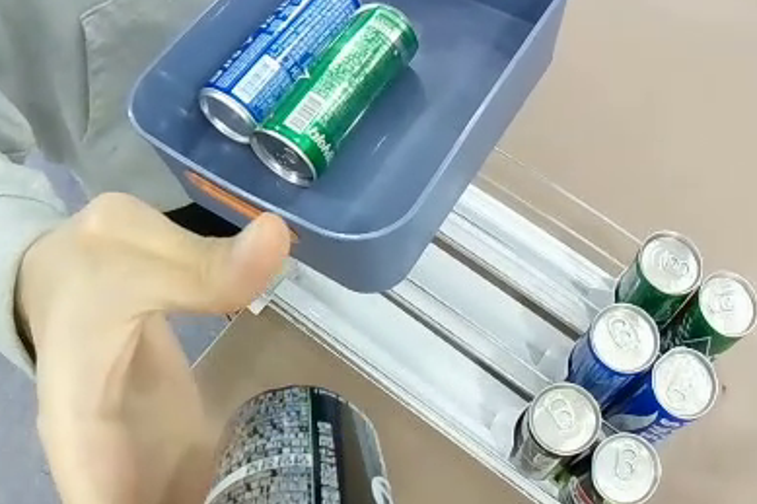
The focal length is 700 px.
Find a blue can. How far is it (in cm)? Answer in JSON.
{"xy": [619, 343], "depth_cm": 45.5}
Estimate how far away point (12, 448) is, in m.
1.630
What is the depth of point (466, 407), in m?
0.596
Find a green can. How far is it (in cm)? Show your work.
Location: (322, 109)
Edge pixels: (312, 71), (365, 114)
Size in the image = √((365 − 312)² + (114 − 71)²) = 68 px
True size ≈ 4.6 cm
Distance = focal length × true size / size in the image = 700 × 4.6 / 68 = 47.4 cm
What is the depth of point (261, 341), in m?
0.650
